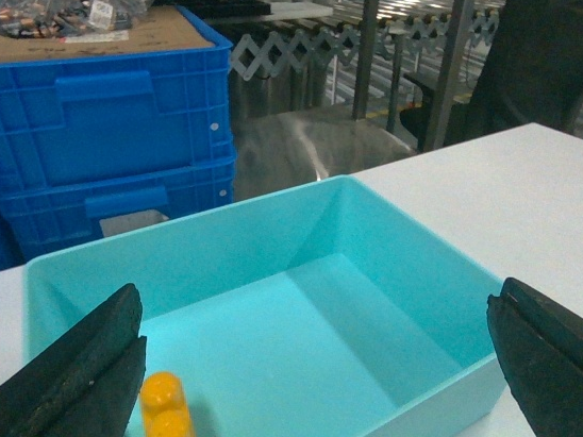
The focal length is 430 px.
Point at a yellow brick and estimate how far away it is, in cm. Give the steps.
Pixel: (165, 405)
Endpoints: (140, 409), (186, 403)
Span in the image = √((186 − 140)² + (409 − 403)²) = 46 px
True span ≈ 3.0 cm
Depth = focal length × true span / span in the image = 430 × 3.0 / 46 = 28.0 cm
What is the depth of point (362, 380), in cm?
36.5
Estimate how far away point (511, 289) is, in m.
0.098
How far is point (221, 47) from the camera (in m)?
0.547
